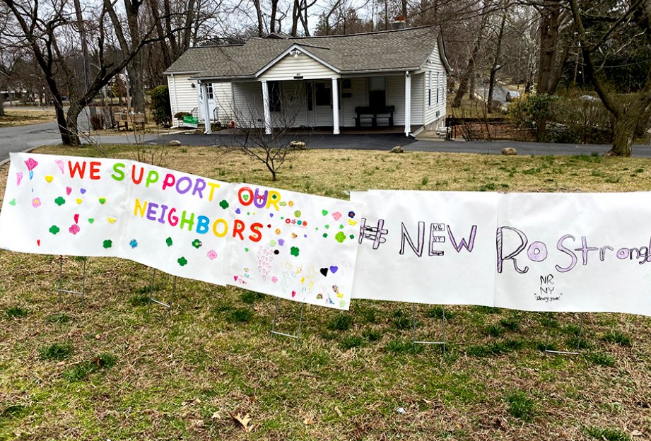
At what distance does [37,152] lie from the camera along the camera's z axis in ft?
51.4

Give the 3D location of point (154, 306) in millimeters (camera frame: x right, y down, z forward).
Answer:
(-1568, 787, 4542)

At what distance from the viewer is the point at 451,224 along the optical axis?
11.7 ft

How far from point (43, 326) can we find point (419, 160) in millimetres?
11045

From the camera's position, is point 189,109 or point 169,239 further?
point 189,109

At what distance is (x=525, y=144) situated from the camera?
661 inches

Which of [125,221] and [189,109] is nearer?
[125,221]

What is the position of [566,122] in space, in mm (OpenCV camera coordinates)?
(8377, -3403, 17080)

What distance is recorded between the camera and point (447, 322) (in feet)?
13.8

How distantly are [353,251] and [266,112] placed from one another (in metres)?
18.1

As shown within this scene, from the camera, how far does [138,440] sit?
109 inches

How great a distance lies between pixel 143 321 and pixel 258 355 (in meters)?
1.20

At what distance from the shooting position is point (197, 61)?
86.2 feet

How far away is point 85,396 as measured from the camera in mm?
3160

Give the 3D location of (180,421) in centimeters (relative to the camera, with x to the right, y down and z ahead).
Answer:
(-85, 118, 292)

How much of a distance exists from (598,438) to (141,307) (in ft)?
12.0

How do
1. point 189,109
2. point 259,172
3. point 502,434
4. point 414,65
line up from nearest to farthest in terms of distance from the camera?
point 502,434 → point 259,172 → point 414,65 → point 189,109

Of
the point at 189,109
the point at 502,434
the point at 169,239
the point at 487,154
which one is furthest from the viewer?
the point at 189,109

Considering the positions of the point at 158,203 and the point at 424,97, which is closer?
the point at 158,203

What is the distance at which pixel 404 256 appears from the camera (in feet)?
11.8

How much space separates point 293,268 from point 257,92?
869 inches

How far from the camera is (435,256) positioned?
3.56m

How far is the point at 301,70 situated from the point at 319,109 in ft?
10.6
